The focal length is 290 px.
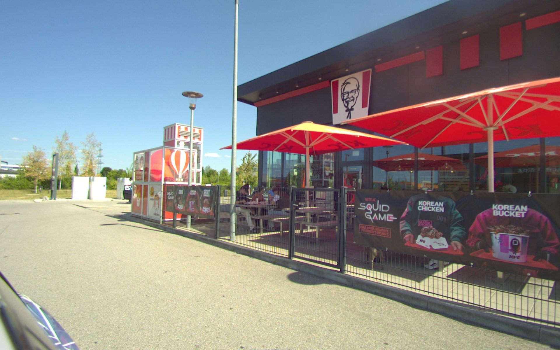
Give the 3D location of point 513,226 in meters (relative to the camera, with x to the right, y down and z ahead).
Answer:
(2.40, 0.52, 2.94)

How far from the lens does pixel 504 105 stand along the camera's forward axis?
5.82 m

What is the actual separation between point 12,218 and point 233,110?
1224 cm

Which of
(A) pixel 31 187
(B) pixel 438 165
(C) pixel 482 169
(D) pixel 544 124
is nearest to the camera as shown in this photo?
(D) pixel 544 124

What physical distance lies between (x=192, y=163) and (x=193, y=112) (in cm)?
223

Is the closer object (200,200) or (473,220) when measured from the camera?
(473,220)

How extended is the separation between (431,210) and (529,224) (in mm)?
896

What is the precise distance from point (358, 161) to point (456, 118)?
19.6ft

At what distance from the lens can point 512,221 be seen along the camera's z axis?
9.62 ft

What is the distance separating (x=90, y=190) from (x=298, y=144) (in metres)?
28.1

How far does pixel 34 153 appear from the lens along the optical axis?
1586 inches

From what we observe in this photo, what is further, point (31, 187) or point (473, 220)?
point (31, 187)

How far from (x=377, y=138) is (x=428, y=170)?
9023mm

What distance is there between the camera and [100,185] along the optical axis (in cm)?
2929

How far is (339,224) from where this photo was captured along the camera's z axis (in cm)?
1027

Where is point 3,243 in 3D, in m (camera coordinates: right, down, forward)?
(-6.59, 1.64, 7.03)

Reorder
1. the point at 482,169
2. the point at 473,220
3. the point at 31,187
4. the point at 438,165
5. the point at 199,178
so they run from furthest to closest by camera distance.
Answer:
the point at 31,187
the point at 438,165
the point at 199,178
the point at 482,169
the point at 473,220

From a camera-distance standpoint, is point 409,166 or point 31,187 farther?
point 31,187

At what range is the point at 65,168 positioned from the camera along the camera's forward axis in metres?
44.3

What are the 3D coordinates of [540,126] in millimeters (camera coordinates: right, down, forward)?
(5586, -979, 6127)

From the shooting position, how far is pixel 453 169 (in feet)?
48.7

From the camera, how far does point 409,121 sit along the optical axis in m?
6.28

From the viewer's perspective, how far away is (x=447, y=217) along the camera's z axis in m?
3.36
